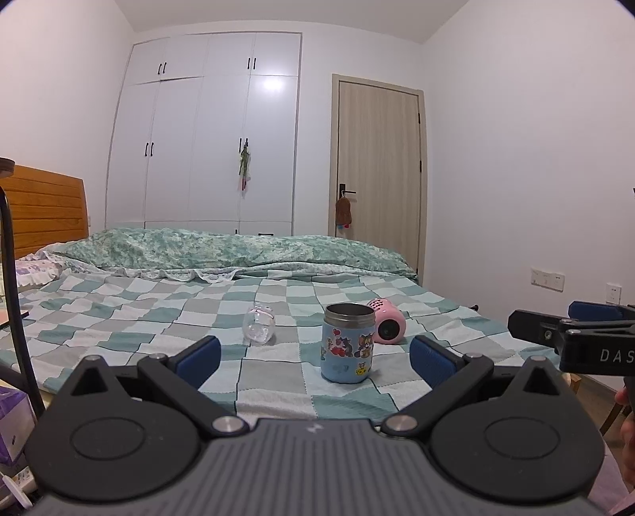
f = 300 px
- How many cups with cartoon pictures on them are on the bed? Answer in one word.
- One
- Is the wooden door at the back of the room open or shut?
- It is shut.
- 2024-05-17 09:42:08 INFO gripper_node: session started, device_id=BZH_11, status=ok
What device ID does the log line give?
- The device ID in the log line is BZH_11.
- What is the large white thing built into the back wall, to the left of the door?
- It is a tall white wardrobe with several doors.
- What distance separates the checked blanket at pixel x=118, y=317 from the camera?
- Somewhere near 58.7 cm.
